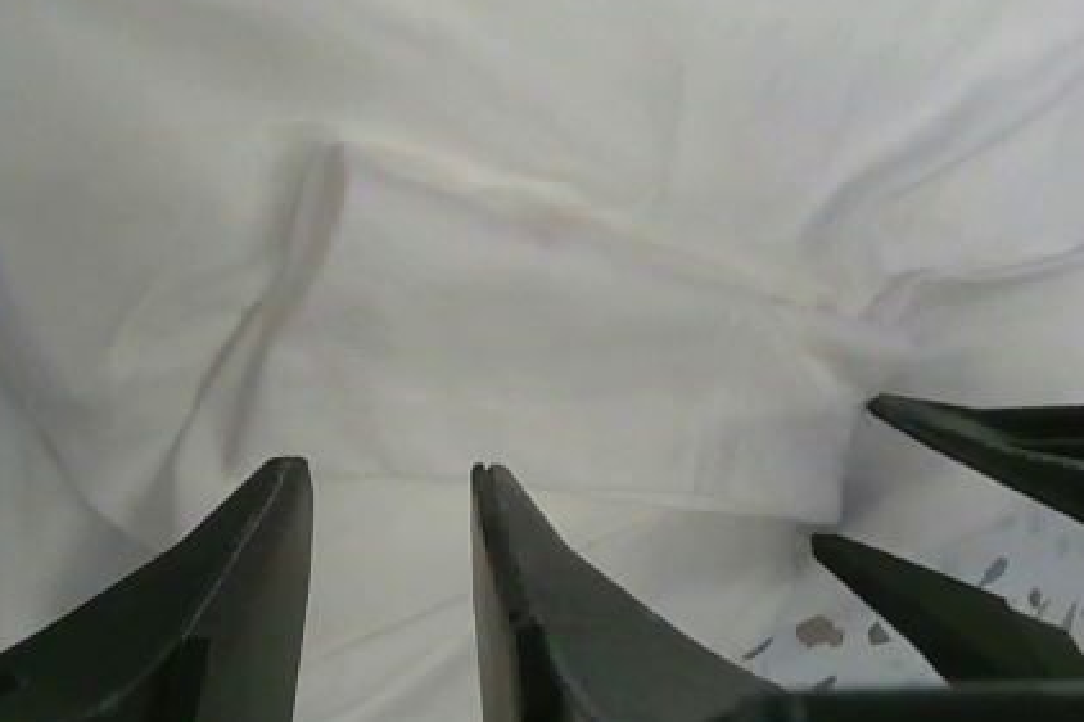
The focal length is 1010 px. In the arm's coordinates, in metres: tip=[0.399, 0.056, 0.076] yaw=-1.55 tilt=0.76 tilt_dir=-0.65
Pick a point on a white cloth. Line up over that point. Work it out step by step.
White cloth: at (137, 170)
Where the gripper would land: (229, 354)
Error right in the image ≈ -0.016 m
Error up in the image ≈ 0.038 m
Image right, in the arm's axes = (cos(yaw), sin(yaw)) = (cos(-1.55), sin(-1.55)) = (0.021, -1.000)
Image up, in the arm's axes = (-sin(yaw), cos(yaw)) = (1.000, 0.021)
Move = error right × image right + error up × image up = -0.016 × (0.021, -1.000) + 0.038 × (1.000, 0.021) = (0.038, 0.017) m
New position = tip + move = (0.399, 0.056) + (0.038, 0.017) = (0.437, 0.073) m
Distance to move = √(0.038² + 0.017²) = 0.042 m
Already lined up (within 0.02 m)? 0.042 ≥ 0.02, so no
